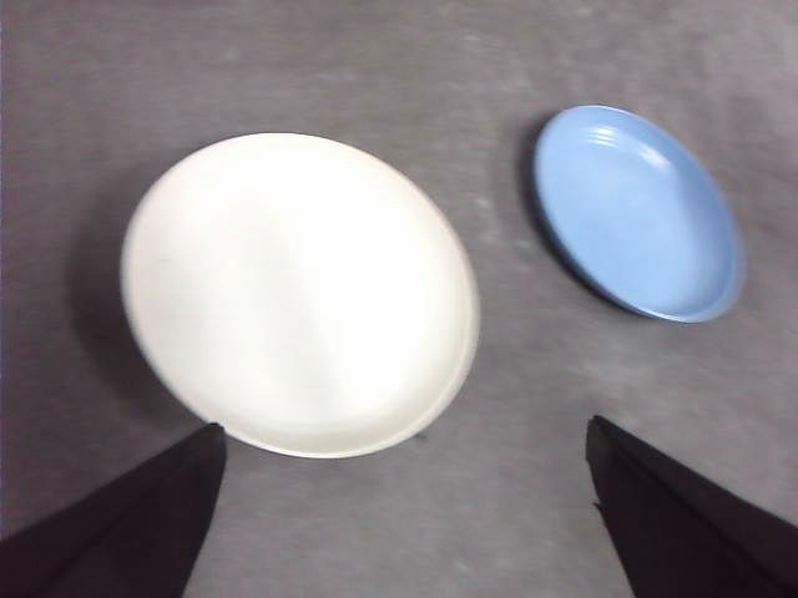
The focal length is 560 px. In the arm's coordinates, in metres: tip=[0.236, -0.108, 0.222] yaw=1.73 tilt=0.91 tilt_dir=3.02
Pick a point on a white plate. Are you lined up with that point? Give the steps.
White plate: at (299, 294)
Going straight down, the gripper lands at: (278, 540)
Gap right in the image ≈ -0.004 m
Gap up in the image ≈ 0.138 m
Image right, in the arm's axes = (cos(yaw), sin(yaw)) = (cos(1.73), sin(1.73)) = (-0.159, 0.987)
Image up, in the arm's axes = (-sin(yaw), cos(yaw)) = (-0.987, -0.159)
Move = gap right × image right + gap up × image up = -0.004 × (-0.159, 0.987) + 0.138 × (-0.987, -0.159) = (-0.136, -0.026) m
Target = tip + move = (0.236, -0.108) + (-0.136, -0.026) = (0.100, -0.134) m
Length of the move = √((-0.136)² + (-0.026)²) = 0.138 m
Lined up (within 0.02 m)? 0.138 ≥ 0.02, so no
